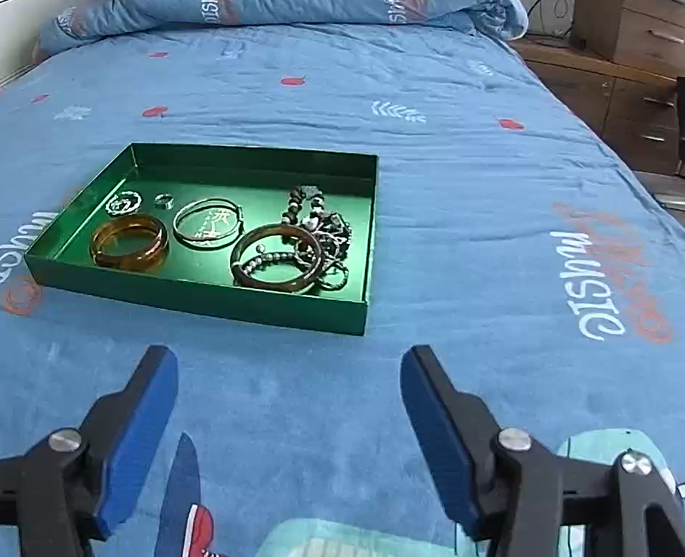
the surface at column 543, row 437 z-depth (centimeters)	26.1
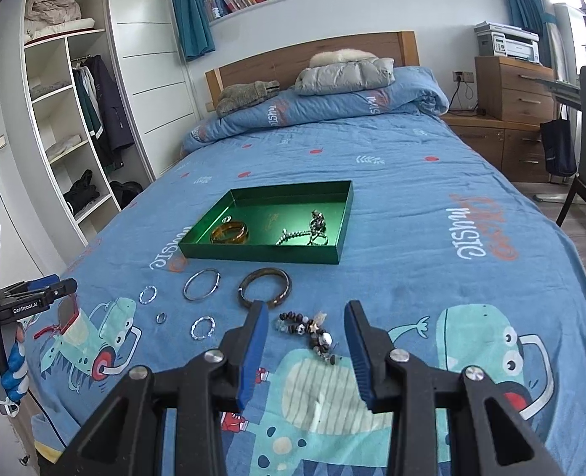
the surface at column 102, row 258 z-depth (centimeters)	60.5
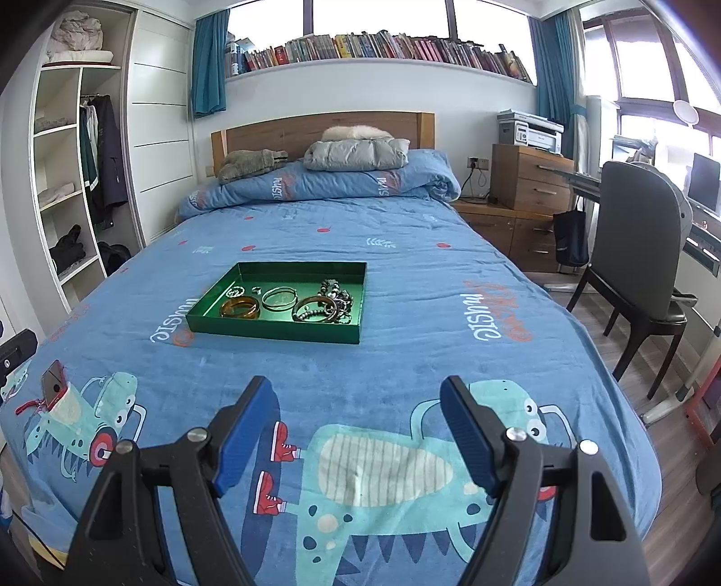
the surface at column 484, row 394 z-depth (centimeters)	30.4
